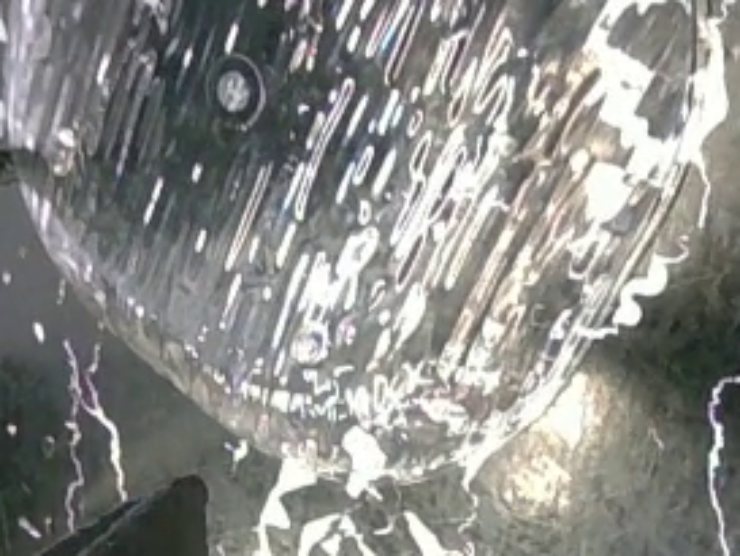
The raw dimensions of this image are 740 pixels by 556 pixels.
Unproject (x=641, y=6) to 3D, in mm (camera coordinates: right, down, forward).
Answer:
(43, -43, 168)

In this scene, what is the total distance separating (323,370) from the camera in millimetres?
216

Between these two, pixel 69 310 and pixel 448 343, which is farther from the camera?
pixel 69 310

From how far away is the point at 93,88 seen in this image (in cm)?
23.7

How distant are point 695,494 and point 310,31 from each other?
0.110 m

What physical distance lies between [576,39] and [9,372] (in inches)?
6.57

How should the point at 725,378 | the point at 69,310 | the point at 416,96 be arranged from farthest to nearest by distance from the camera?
1. the point at 69,310
2. the point at 416,96
3. the point at 725,378

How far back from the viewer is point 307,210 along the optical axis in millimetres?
211

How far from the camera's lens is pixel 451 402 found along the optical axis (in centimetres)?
20.0

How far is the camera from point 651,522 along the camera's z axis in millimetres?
181

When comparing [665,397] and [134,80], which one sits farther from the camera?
[134,80]

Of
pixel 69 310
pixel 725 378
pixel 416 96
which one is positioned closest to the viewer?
pixel 725 378

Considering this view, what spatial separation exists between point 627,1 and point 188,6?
91 mm

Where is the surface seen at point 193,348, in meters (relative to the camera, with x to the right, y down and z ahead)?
(-0.038, 0.016, 0.234)

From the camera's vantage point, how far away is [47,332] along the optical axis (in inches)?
10.23

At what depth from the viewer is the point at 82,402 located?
258 mm

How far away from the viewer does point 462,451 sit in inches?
7.91

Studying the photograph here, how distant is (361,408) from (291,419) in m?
0.019

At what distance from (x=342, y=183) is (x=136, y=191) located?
0.176ft

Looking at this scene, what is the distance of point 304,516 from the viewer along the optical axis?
0.226m

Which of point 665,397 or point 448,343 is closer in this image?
point 665,397

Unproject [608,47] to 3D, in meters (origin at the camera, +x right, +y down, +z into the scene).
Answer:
(0.039, -0.037, 0.173)

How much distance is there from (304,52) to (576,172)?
0.059 meters
